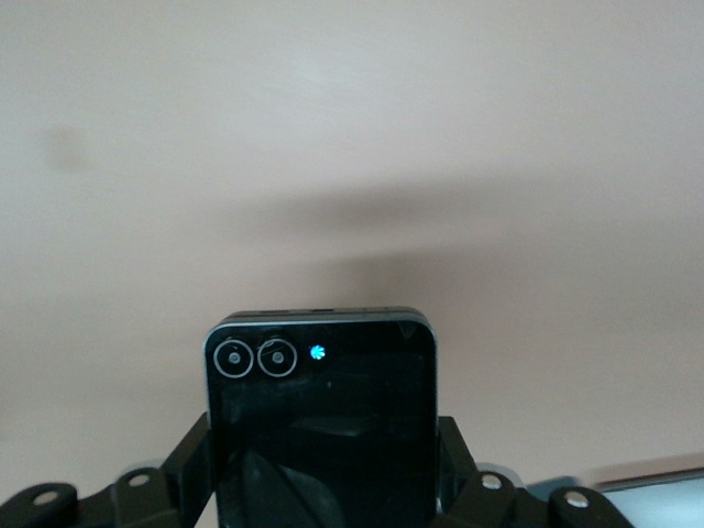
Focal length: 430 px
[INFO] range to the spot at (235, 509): 13.6 centimetres.
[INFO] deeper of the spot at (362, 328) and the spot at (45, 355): The spot at (45, 355).
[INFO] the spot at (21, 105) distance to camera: 29.2 centimetres.
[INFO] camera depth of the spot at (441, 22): 27.6 centimetres.
